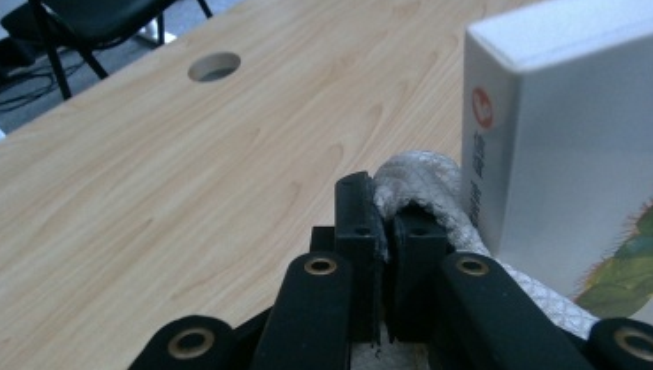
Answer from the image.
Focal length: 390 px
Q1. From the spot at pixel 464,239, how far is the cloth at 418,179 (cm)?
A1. 2.0 cm

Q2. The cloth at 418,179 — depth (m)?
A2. 0.100 m

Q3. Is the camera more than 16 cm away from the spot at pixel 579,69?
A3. no

